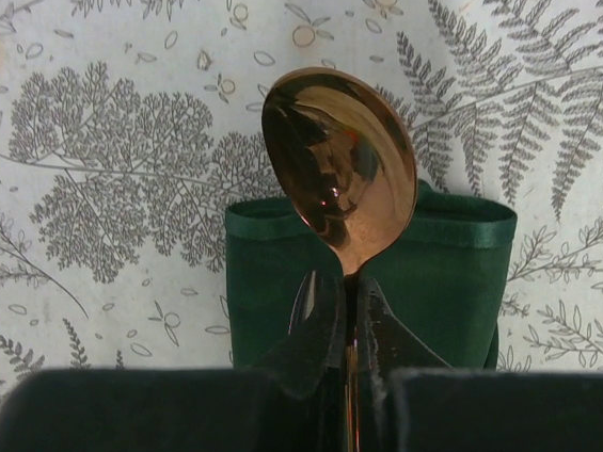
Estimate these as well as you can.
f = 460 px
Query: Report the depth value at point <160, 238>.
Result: 20.1 centimeters
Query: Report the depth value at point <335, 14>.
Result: 17.4 centimeters
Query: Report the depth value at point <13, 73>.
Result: 20.7 centimeters
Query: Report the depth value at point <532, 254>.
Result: 16.7 centimeters
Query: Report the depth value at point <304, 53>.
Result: 17.9 centimeters
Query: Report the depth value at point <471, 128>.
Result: 16.8 centimeters
